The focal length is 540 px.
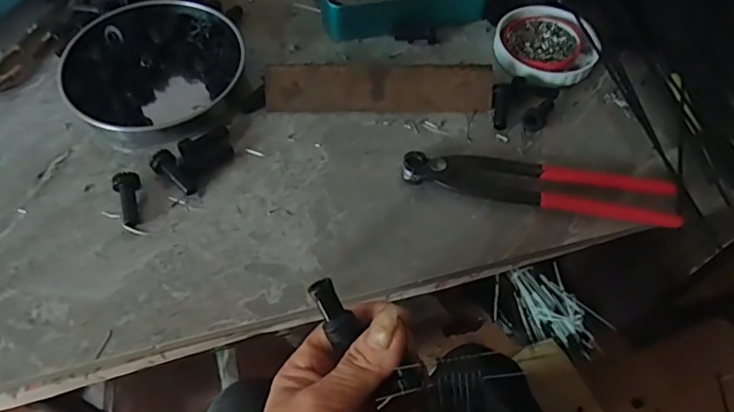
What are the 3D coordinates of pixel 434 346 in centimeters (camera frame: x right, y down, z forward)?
(14.0, 29.2, 112.6)

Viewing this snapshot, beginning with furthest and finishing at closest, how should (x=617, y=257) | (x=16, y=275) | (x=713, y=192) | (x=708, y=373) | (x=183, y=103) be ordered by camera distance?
(x=708, y=373), (x=617, y=257), (x=183, y=103), (x=713, y=192), (x=16, y=275)

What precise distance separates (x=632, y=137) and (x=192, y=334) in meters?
0.36

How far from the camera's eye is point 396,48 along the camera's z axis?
491 millimetres

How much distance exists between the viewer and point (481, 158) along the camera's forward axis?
1.326 ft

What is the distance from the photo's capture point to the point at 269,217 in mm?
383

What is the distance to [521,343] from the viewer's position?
113.2 cm

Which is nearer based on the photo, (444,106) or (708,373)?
(444,106)

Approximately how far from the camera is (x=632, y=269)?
3.343 feet

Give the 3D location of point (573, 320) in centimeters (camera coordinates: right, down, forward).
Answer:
(41.5, 23.0, 108.7)

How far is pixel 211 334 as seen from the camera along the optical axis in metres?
0.34

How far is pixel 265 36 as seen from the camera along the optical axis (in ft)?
1.62

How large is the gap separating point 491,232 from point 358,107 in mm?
148

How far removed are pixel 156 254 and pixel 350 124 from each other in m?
0.17

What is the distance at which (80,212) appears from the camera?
38.3 centimetres

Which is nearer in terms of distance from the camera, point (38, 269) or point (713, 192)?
point (38, 269)

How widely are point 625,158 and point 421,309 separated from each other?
767mm

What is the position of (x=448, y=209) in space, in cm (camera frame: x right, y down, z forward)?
(5.9, 0.2, 39.0)

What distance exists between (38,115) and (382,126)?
0.905 feet

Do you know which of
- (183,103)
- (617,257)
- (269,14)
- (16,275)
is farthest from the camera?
(617,257)

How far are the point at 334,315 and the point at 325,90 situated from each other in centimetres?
21.6

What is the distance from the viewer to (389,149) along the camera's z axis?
1.374 feet
